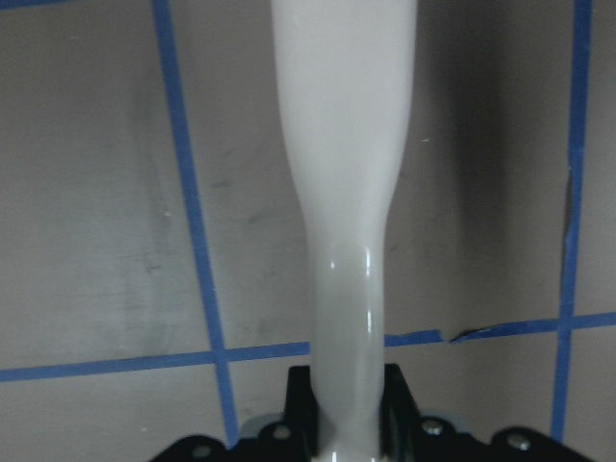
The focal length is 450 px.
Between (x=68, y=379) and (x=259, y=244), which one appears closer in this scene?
(x=259, y=244)

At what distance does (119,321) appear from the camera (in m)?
0.30

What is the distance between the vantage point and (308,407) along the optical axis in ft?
0.44

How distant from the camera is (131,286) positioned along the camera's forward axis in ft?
0.97

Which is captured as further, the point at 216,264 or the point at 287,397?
the point at 216,264

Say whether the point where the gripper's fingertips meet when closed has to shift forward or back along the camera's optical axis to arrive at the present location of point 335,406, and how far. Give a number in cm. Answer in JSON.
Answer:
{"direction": "back", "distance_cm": 2.8}

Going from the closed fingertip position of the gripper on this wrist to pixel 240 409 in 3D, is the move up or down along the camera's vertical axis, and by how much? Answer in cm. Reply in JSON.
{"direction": "down", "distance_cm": 7.0}

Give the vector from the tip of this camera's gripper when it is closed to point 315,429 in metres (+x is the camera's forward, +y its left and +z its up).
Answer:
(-0.028, 0.010, -0.001)

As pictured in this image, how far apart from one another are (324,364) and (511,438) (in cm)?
5.2

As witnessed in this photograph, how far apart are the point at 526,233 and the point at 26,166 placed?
1.036ft

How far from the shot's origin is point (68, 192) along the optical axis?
0.28 m

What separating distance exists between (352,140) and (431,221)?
0.569ft

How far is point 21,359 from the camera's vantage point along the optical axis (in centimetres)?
31.3

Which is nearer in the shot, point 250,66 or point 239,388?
point 250,66

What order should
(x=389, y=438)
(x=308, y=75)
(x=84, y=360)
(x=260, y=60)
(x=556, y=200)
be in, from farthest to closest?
(x=84, y=360)
(x=556, y=200)
(x=260, y=60)
(x=389, y=438)
(x=308, y=75)

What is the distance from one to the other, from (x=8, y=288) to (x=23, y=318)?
2.3 cm

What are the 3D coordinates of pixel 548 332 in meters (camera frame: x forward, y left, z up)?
(0.305, -0.163, -0.068)

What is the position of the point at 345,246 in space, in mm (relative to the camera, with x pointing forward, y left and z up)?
(129, -10, -4)

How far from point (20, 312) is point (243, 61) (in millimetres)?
224

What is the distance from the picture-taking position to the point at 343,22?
11.9 cm

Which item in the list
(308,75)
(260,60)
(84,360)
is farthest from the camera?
(84,360)

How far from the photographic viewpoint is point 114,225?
0.935 feet

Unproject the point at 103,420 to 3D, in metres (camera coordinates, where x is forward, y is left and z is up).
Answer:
(0.327, 0.151, -0.138)

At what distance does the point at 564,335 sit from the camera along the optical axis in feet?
1.00

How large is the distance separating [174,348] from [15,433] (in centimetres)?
14.5

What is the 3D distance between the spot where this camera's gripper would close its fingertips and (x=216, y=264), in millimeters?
155

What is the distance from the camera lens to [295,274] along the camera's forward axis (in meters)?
0.29
